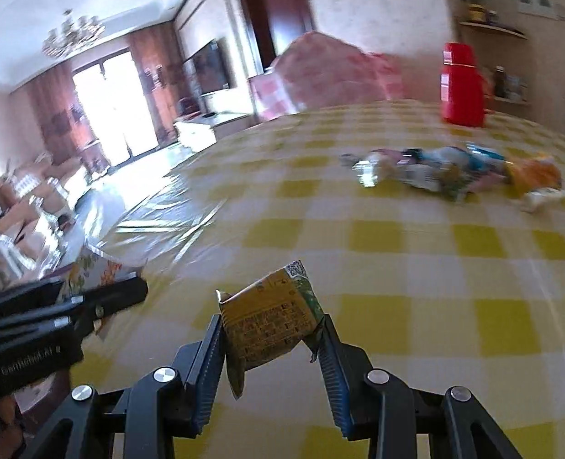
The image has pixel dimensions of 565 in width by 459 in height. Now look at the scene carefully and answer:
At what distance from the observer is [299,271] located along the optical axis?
0.124m

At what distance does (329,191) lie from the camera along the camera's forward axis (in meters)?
0.383

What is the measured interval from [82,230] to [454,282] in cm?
334.6

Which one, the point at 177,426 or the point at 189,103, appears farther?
the point at 189,103

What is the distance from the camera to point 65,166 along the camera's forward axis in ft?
12.356

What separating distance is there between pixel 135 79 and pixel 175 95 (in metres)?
0.873

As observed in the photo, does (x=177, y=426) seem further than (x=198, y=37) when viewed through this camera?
No

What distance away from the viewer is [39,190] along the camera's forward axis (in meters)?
2.401

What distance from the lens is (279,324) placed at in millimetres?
104

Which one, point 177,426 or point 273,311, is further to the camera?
point 273,311

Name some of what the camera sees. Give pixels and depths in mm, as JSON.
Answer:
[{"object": "small yellow snack pack", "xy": [269, 320], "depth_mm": 105}, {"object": "red thermos", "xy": [462, 85], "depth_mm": 565}]

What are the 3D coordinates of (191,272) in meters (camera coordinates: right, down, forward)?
(-0.096, 0.045, 0.282)

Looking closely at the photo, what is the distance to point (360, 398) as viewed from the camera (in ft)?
0.218

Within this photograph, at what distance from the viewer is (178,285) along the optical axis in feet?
0.880

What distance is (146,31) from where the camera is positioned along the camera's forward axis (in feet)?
12.573

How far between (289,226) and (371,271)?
11.8 cm

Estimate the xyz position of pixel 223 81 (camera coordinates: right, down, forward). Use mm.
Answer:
(-739, -1936, 3229)

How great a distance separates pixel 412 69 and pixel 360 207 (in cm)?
132.5
